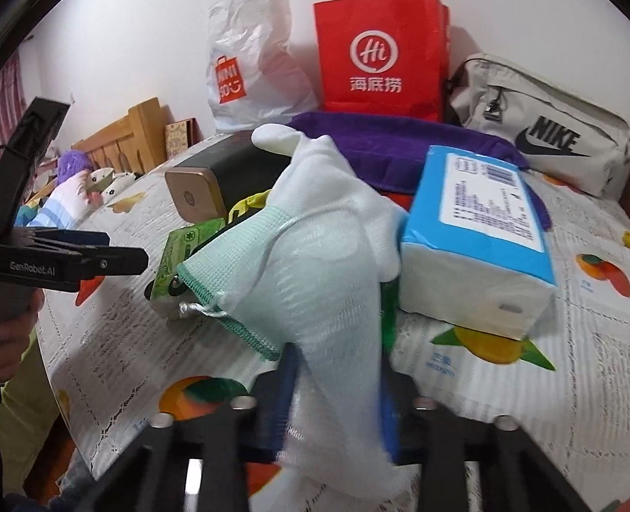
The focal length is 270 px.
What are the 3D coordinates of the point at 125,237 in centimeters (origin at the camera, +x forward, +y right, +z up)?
(27.9, -23.3, 2.8)

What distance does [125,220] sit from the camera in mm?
315

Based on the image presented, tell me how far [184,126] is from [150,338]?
891 mm

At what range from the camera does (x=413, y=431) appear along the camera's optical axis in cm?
6.4

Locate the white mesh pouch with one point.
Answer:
(329, 299)

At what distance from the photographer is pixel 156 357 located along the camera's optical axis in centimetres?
15.4

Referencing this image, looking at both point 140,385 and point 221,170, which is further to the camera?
point 221,170

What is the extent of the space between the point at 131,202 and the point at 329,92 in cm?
40.9

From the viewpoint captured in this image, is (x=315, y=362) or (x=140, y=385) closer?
(x=315, y=362)

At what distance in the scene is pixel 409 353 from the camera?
139mm

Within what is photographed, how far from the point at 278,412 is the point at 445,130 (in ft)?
1.488

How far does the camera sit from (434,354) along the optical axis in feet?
0.447

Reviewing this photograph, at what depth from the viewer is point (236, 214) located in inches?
8.71

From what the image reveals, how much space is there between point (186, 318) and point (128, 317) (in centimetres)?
6.3

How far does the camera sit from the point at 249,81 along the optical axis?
0.437 m

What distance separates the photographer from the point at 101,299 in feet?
0.666

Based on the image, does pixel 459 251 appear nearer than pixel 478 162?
Yes

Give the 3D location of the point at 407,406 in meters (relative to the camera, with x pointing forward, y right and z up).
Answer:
(0.073, 0.028, -0.047)
